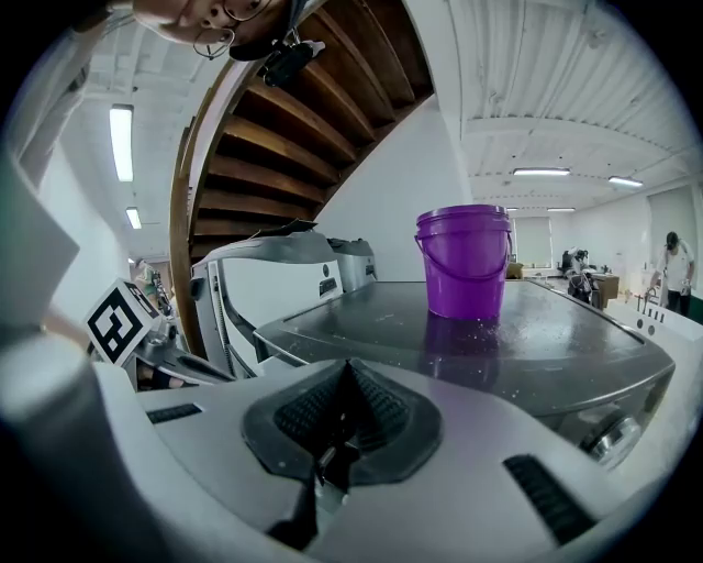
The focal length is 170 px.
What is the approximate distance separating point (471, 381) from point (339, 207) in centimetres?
177.4

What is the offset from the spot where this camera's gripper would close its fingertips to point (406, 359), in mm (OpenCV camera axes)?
(63, 30, 51)

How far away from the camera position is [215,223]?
3.756 feet

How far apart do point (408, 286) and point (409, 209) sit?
1.073 meters

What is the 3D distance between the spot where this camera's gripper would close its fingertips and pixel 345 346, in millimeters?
95

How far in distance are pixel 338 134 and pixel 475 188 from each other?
11.818 ft

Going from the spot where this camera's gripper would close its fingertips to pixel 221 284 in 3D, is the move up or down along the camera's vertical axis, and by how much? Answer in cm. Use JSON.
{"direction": "up", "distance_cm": 3.3}

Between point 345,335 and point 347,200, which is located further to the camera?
point 347,200

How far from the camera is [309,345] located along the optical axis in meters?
0.206

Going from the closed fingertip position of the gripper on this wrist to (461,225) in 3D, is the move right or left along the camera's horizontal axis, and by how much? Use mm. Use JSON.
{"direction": "right", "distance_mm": 160}

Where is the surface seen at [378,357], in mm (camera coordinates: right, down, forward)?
(27, 84, 166)

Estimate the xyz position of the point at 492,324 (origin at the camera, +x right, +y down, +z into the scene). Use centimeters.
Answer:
(20.0, 6.6, 19.1)

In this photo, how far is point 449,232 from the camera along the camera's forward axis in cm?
21.6

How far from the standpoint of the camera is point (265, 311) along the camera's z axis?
48.5 centimetres

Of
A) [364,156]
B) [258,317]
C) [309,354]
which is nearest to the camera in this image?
[309,354]

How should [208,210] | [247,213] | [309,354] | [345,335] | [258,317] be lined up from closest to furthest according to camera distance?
[309,354], [345,335], [258,317], [208,210], [247,213]

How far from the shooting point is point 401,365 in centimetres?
14.7

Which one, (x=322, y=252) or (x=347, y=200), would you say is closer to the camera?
(x=322, y=252)

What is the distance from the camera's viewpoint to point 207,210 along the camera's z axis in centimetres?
97.5

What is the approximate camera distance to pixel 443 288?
249 millimetres

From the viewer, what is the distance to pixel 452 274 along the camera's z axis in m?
0.230

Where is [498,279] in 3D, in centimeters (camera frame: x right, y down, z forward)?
(22.1, 0.2, 20.4)

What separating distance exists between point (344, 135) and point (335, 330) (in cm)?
168.2

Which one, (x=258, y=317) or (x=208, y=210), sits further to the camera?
(x=208, y=210)

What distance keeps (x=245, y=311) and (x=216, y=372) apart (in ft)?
1.173

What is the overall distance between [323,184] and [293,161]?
1.743ft

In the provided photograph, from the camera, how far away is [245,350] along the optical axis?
0.495 m
